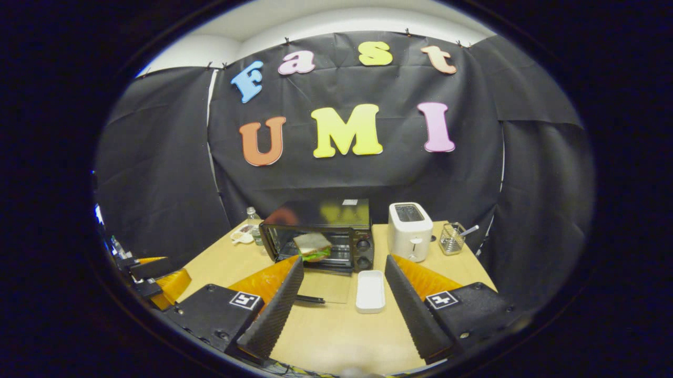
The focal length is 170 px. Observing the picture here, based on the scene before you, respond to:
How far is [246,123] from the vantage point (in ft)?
2.86

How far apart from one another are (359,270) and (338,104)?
34.50 inches

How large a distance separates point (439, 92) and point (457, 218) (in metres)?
0.82

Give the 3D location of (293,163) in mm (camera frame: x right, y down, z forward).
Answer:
(-255, -189, 909)

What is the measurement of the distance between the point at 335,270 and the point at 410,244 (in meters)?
0.25

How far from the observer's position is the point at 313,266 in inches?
20.26

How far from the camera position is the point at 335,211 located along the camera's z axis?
1.783 ft

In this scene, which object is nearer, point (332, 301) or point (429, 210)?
point (332, 301)

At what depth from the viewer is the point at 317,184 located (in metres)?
0.91

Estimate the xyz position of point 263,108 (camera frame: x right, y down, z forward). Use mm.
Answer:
(-458, -588, 832)

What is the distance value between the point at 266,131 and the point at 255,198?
0.49m

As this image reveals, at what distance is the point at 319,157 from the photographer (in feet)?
2.90

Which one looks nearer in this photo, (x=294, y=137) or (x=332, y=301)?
(x=332, y=301)

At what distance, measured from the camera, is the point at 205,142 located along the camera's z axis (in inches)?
33.79

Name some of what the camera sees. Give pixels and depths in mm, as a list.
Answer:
- door handle [309,299]: 354 mm
- sandwich [312,245]: 543 mm

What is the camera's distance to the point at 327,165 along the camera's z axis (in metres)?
0.88

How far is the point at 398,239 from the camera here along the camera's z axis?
48.3cm

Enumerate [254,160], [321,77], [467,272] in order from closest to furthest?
[467,272], [321,77], [254,160]
